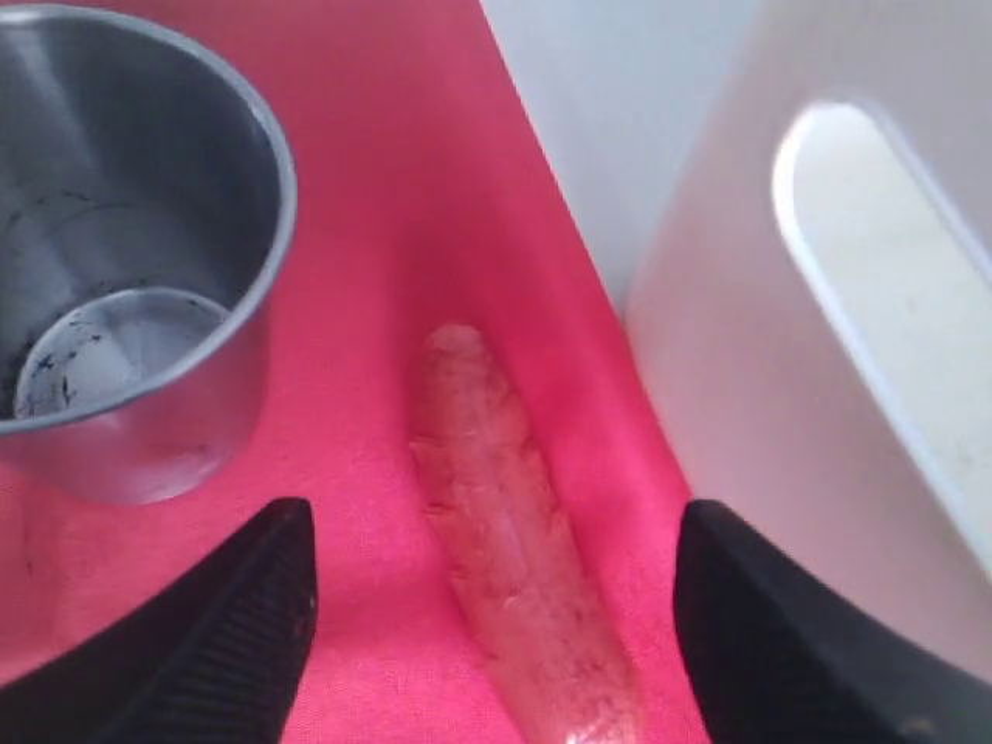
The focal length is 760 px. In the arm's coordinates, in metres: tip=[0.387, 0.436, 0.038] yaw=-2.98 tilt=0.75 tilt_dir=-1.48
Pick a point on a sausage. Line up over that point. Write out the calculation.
Sausage: at (512, 589)
Going straight down, the gripper lands at: (477, 583)
Gap right in the image ≈ 0.007 m
Gap up in the image ≈ -0.002 m
Image right, in the arm's axes = (cos(yaw), sin(yaw)) = (cos(-2.98), sin(-2.98)) = (-0.987, -0.161)
Image up, in the arm's axes = (-sin(yaw), cos(yaw)) = (0.161, -0.987)
Move = gap right · image right + gap up · image up = 0.007 · (-0.987, -0.161) + (-0.002) · (0.161, -0.987) = (-0.007, 0.001) m
Goal = tip + move = (0.387, 0.436) + (-0.007, 0.001) = (0.380, 0.437) m
Distance to move = √((-0.007)² + 0.001²) = 0.007 m
Lined up before moving (within 0.02 m)? 0.007 < 0.02, so yes
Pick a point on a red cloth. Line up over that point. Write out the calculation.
Red cloth: at (389, 186)
Going straight down, the gripper lands at: (477, 583)
Gap right in the image ≈ -0.026 m
Gap up in the image ≈ 0.107 m
Image right, in the arm's axes = (cos(yaw), sin(yaw)) = (cos(-2.98), sin(-2.98)) = (-0.987, -0.161)
Image up, in the arm's axes = (-sin(yaw), cos(yaw)) = (0.161, -0.987)
Move = gap right · image right + gap up · image up = -0.026 · (-0.987, -0.161) + 0.107 · (0.161, -0.987) = (0.043, -0.101) m
Goal = tip + move = (0.387, 0.436) + (0.043, -0.101) = (0.430, 0.335) m
Distance to move = √(0.043² + (-0.101)²) = 0.110 m
Lined up before moving (within 0.02 m)? 0.110 ≥ 0.02, so no
